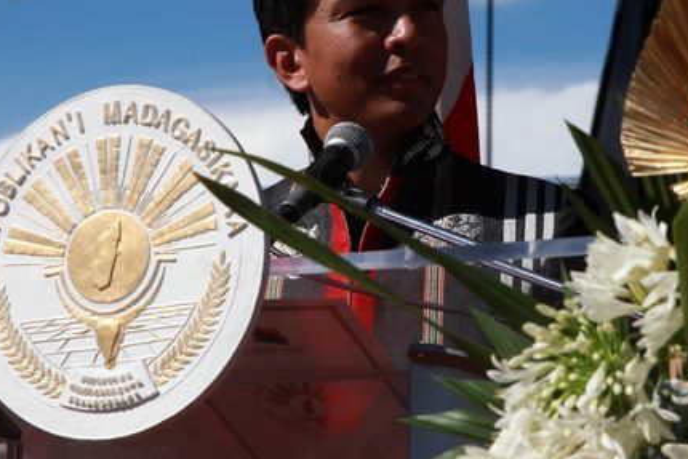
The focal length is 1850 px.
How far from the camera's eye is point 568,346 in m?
1.22

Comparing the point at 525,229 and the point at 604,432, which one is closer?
the point at 604,432

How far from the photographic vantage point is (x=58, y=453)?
177cm

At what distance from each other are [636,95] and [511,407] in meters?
0.24

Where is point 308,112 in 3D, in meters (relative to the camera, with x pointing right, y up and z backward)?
(-0.05, 0.16, -2.51)

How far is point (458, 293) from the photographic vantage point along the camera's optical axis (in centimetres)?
172

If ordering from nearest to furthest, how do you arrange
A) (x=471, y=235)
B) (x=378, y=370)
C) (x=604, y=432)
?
1. (x=604, y=432)
2. (x=378, y=370)
3. (x=471, y=235)

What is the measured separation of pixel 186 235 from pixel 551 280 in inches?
13.2

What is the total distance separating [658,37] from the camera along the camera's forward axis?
1.30 meters

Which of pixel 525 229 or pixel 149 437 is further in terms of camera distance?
pixel 525 229

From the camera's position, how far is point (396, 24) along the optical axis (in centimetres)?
235

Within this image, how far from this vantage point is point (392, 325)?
5.70 feet

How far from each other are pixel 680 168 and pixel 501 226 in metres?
1.10

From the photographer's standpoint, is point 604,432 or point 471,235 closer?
point 604,432

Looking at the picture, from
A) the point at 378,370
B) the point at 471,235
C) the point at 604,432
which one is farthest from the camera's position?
the point at 471,235

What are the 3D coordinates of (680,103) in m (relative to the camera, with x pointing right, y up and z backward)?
(0.24, 0.09, -1.29)

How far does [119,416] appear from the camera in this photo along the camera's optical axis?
1651 mm

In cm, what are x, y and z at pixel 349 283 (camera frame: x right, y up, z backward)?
(1, -5, -168)

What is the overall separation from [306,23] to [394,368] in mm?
858

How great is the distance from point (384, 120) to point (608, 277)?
1.16m

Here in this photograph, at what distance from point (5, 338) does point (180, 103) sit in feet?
0.90

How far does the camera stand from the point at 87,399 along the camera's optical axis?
1.66 metres

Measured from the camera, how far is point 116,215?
5.57 ft
